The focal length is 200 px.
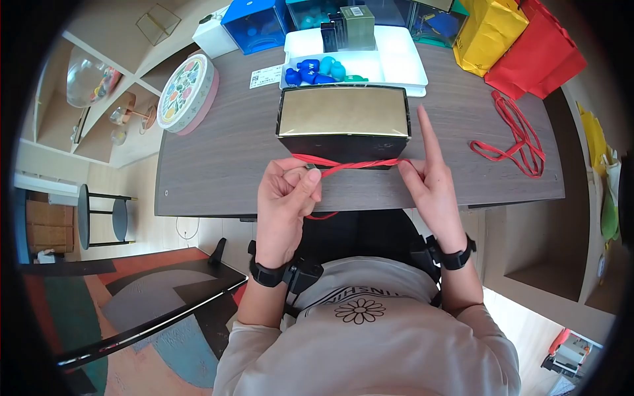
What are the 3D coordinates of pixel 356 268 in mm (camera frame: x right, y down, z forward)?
(58, 120, 346)

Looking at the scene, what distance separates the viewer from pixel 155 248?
3.508 feet

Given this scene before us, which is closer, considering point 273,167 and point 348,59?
point 273,167

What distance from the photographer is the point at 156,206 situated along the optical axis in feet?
1.227

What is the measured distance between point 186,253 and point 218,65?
3.272 ft

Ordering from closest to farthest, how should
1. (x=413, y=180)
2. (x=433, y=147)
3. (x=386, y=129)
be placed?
(x=386, y=129) < (x=433, y=147) < (x=413, y=180)

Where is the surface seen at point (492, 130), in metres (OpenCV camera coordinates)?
(0.333, -0.142, 0.281)

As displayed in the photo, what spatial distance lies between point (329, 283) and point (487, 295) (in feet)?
3.907

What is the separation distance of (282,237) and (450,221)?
0.203 m

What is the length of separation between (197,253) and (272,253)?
1041 millimetres

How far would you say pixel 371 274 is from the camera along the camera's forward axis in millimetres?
332

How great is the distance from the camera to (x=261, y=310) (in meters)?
0.277

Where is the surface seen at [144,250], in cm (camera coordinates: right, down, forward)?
(-138.5, 37.5, 106.3)

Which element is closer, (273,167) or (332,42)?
(273,167)

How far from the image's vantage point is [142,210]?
46.55 inches

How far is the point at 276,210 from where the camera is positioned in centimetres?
22.1

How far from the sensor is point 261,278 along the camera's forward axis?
240 mm

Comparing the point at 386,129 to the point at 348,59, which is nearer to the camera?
the point at 386,129

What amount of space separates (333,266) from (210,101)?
0.435 meters

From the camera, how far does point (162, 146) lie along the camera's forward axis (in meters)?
0.382

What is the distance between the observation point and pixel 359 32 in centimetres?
26.8

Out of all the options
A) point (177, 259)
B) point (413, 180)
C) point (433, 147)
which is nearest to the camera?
point (433, 147)

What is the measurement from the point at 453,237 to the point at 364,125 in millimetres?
176
